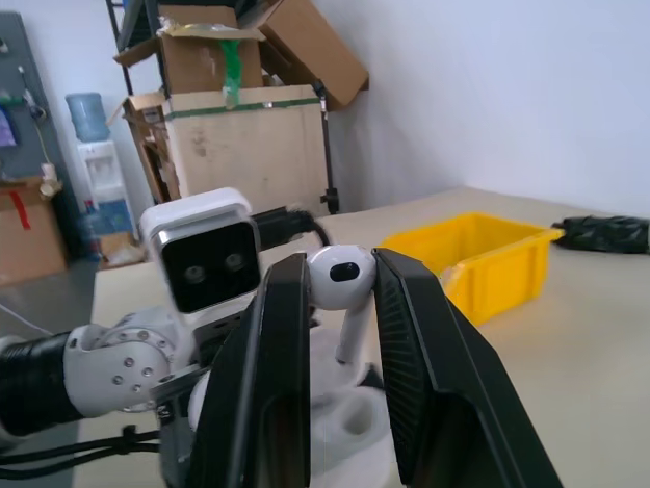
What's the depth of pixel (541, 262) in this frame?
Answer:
Roughly 42.4cm
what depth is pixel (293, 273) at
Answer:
Roughly 8.4cm
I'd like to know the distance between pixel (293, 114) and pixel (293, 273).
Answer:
Roughly 104.7cm
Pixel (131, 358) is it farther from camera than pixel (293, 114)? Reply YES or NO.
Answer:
NO
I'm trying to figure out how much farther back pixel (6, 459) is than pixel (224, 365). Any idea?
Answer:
Roughly 17.1cm
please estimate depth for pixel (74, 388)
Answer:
Roughly 22.4cm
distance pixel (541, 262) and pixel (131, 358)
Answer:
Roughly 38.8cm
